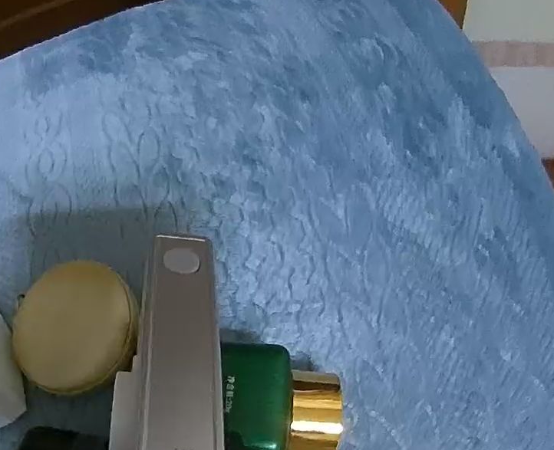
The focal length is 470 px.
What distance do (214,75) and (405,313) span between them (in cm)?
13.9

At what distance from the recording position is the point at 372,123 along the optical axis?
0.201 metres

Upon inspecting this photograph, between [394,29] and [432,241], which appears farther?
[394,29]

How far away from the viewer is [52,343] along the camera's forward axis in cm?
15.4

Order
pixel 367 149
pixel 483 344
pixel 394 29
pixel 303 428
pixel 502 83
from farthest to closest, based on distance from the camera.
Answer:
pixel 502 83
pixel 394 29
pixel 367 149
pixel 483 344
pixel 303 428

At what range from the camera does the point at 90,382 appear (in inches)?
5.89

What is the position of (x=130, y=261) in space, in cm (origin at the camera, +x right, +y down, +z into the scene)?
(-5.8, 1.4, 18.2)

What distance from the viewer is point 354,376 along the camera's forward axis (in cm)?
15.6

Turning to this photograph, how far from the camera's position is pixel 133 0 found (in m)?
1.105

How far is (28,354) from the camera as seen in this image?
0.154m

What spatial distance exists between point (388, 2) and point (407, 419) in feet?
0.681

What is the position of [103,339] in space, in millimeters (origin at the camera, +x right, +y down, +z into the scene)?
(-60, 39, 154)

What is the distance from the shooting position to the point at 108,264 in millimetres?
182

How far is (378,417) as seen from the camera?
0.149 m

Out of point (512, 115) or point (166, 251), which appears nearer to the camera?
point (166, 251)

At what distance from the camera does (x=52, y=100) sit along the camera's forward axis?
0.229 metres

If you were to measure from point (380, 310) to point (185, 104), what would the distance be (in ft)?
0.413

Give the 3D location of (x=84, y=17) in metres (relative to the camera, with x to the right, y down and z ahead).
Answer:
(-0.464, -0.577, 1.105)

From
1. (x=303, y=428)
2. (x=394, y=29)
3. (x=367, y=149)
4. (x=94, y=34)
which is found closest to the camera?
(x=303, y=428)

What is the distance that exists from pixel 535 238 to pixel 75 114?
8.57 inches

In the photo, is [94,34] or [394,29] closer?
[394,29]

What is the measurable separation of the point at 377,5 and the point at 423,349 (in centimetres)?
18.0

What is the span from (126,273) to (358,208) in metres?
0.095
